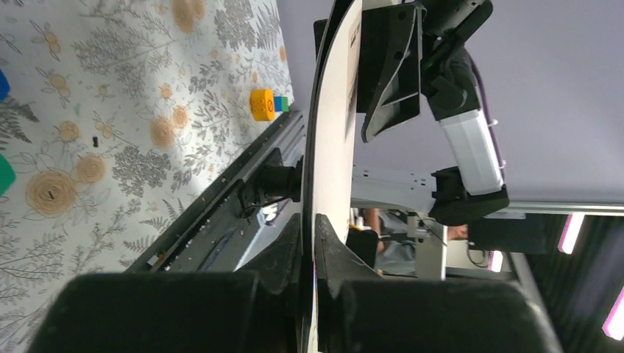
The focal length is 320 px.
Query: Okay, how far behind the surface at (43, 254) does the surface at (595, 141) sit?
Result: 0.475 m.
Query: How far are the surface at (570, 191) and the surface at (595, 141) from each other?
Result: 0.144 m.
Query: Between the surface at (525, 243) and the surface at (564, 285), what's the distance?
Result: 3.463 m.
